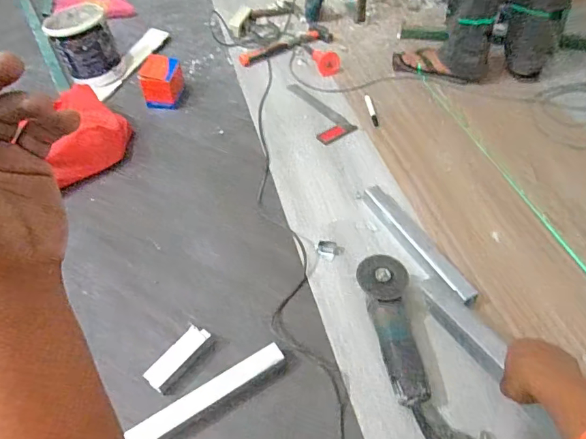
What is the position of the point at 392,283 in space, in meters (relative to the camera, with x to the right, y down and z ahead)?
(0.187, 0.121, 0.824)

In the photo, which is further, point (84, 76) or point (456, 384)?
point (84, 76)

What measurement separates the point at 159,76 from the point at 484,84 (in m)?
1.00

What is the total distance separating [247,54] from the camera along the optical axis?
4.932ft

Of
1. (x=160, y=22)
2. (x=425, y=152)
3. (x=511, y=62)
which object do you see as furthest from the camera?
(x=160, y=22)

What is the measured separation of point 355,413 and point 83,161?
850mm

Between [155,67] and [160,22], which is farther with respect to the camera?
[160,22]

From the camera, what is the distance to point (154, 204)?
1043 mm

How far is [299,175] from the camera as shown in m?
1.12

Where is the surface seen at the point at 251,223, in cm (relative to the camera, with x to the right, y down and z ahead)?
(-9.6, 0.9, 102.0)

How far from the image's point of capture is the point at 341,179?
1.11 metres

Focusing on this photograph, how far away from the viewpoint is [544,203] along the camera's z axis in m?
1.08

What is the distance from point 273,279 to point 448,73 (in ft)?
3.08

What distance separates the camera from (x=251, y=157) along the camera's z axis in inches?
46.45

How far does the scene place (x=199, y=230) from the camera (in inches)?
39.84

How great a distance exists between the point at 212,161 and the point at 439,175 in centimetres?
59.2

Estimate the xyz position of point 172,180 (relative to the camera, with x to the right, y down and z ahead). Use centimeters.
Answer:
(-30.6, -9.9, 111.3)

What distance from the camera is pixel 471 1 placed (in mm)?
1216

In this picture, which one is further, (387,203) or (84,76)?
(84,76)

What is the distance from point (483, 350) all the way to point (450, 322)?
71 millimetres

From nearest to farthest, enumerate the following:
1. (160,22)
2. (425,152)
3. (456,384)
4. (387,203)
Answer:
1. (456,384)
2. (387,203)
3. (425,152)
4. (160,22)

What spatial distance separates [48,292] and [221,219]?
2.487 ft

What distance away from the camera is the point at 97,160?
1.11 metres
